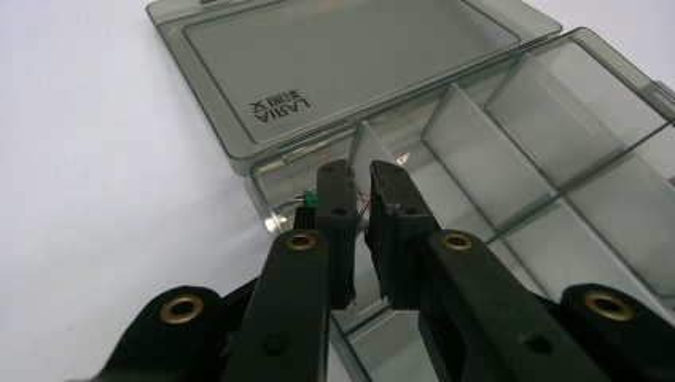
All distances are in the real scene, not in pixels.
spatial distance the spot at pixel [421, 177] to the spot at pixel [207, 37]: 141 mm
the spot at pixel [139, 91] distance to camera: 179 mm
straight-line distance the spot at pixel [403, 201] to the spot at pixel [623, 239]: 145 mm
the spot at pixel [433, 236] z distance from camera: 77 mm
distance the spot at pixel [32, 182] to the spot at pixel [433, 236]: 172 mm
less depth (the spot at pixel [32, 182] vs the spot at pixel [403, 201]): the spot at pixel [403, 201]
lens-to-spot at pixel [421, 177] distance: 174 mm
